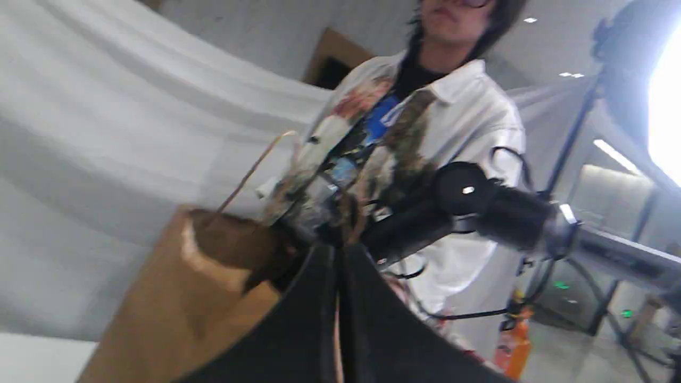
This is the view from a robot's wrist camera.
Input: How far into the scene is the spot at pixel (42, 263), counting from the camera in cm? Format: JSON
Output: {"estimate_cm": 81}
Input: depth from camera for the spot at pixel (580, 102)
(Unit: cm) Format: JSON
Output: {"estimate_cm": 182}
Input: How far away from the viewer does the spot at pixel (328, 318) sit in cm? Format: JSON
Output: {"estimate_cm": 8}
Input: How far is the spot at pixel (75, 181) from me, looking through this camera in cm? Format: JSON
Output: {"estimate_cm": 81}
Input: Checking: how far is the spot at pixel (468, 138) from my camera right now in cm? Format: JSON
Output: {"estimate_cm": 61}
Input: Quick one: depth of the spot at pixel (296, 361) in cm? Format: JSON
Output: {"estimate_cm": 7}
